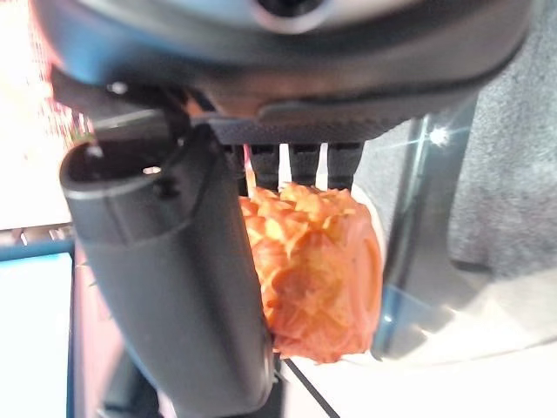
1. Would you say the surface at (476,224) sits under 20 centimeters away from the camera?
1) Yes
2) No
2) No
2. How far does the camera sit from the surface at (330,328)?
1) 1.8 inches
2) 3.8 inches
2) 3.8 inches
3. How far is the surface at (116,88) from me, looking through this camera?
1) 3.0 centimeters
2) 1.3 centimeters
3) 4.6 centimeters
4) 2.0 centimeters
3) 4.6 centimeters
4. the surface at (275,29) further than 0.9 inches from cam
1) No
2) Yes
2) Yes
